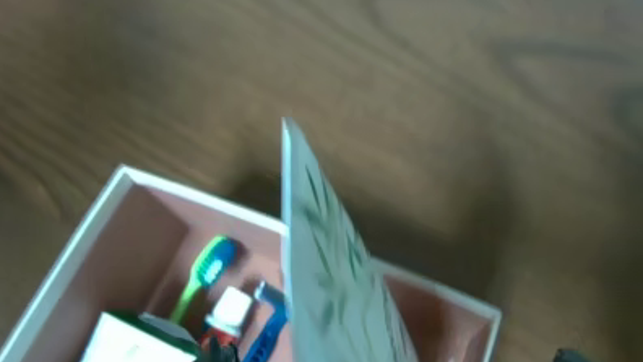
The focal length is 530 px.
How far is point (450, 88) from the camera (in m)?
0.372
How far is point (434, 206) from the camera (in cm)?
33.9
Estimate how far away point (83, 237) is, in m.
0.239
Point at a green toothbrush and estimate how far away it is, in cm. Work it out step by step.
Position in the image: (218, 257)
Endpoints: (172, 310), (230, 241)
Size in the image = sqrt((230 - 172)^2 + (310 - 241)^2) = 90 px
Actual size: about 5.6 cm
Distance from the camera = focal length * actual size / size in the image = 530 * 5.6 / 90 = 33.0 cm
